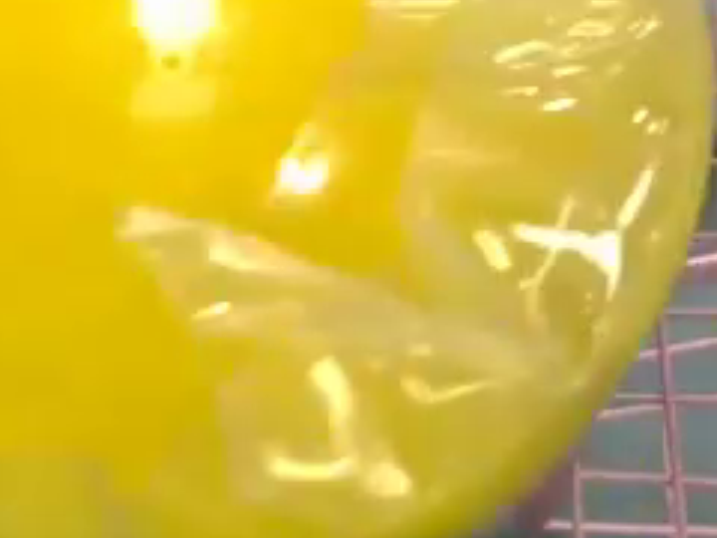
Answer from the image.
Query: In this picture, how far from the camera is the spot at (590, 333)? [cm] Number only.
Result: 5.9
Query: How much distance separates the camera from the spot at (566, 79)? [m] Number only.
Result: 0.062
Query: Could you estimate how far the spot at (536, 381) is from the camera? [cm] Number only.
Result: 5.7
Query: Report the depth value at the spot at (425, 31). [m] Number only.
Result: 0.062
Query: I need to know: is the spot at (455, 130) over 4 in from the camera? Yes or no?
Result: No.
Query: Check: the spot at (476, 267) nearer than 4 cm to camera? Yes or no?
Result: No.
